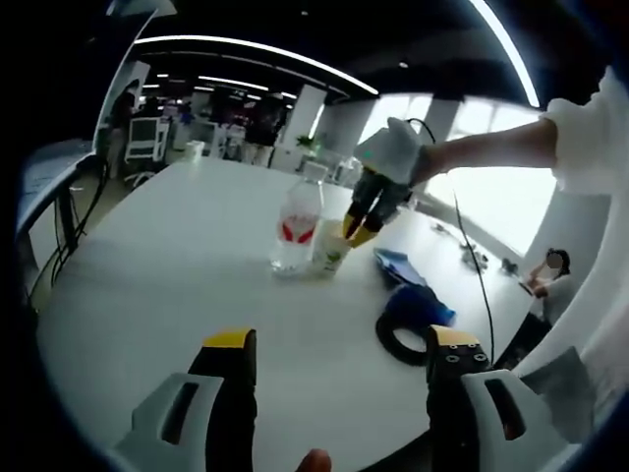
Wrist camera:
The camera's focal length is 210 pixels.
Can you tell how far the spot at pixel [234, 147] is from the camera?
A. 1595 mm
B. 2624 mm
B.
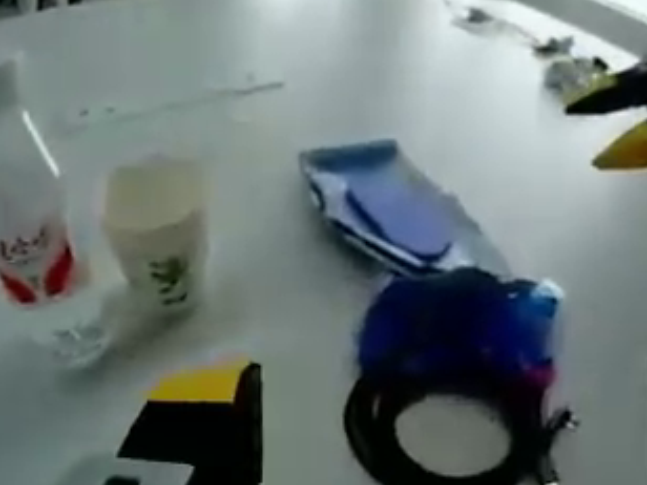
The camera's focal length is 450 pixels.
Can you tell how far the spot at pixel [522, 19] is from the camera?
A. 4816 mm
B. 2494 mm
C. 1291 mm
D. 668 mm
C.
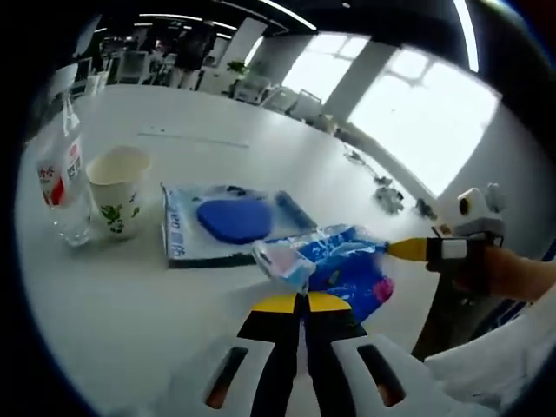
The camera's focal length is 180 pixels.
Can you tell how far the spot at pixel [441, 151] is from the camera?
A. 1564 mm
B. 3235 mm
A.
